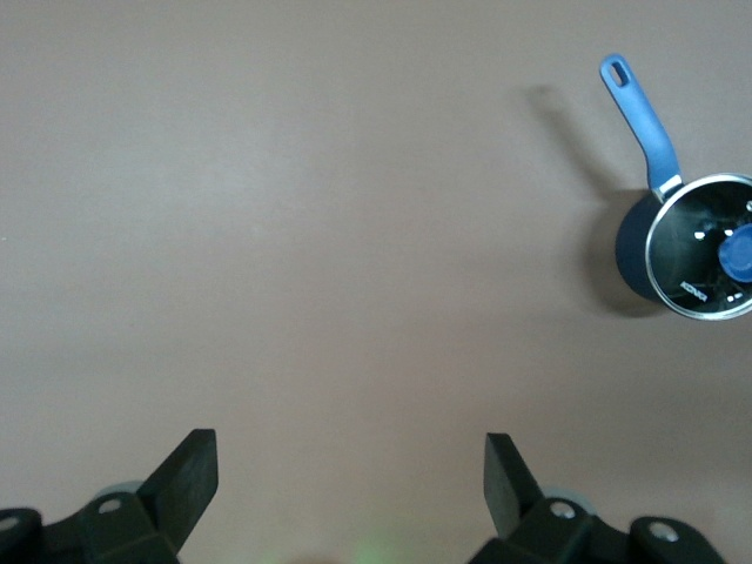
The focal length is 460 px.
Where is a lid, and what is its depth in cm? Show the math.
Location: (698, 252)
Opposite edges: (699, 181), (699, 317)
Size in pixels = 317 - 181 = 136 px
Real size ≈ 16.0 cm
Distance = focal length · real size / size in pixels = 460 · 16.0 / 136 = 54.1 cm
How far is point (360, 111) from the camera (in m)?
0.59
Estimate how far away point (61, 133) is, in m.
0.60
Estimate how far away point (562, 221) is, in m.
0.61
